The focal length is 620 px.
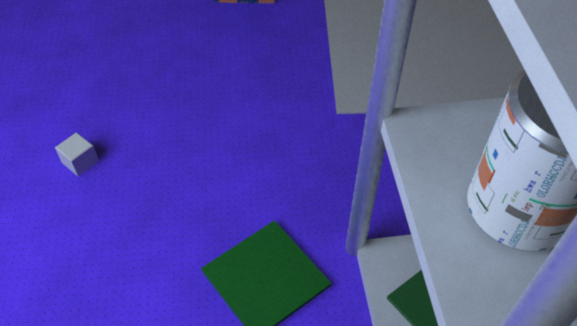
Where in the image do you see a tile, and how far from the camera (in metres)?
[265,279], 0.640 metres

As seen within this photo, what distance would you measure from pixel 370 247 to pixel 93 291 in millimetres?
294

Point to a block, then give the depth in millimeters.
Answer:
(77, 154), 709 millimeters

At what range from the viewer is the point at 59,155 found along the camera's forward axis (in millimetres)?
724

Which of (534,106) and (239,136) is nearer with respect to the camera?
(534,106)

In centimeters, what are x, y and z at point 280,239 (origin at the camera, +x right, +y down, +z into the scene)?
(-0.9, 8.3, 66.9)

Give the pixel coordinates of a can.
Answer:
(525, 176)

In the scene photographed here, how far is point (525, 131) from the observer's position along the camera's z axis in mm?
345

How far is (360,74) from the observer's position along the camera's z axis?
833 mm

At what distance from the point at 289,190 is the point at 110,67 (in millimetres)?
319

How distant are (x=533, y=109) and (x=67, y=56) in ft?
2.246

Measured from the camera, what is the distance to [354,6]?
920 mm

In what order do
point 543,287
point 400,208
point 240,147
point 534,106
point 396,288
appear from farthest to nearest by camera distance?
point 240,147
point 400,208
point 396,288
point 534,106
point 543,287

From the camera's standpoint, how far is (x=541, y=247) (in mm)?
409

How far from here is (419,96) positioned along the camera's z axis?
80.8 centimetres

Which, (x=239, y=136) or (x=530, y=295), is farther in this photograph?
(x=239, y=136)

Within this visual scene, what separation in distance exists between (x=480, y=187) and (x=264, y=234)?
311 millimetres

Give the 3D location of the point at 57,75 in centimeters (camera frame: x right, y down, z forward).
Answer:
(-31.1, -11.8, 83.1)

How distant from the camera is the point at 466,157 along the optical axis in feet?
1.531

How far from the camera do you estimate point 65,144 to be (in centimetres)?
71.7
